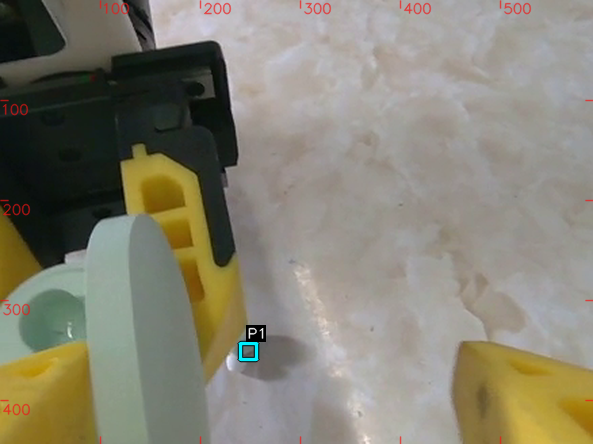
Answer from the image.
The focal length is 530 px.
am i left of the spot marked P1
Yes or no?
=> No
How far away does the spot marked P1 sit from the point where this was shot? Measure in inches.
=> Maybe 12.6 inches.
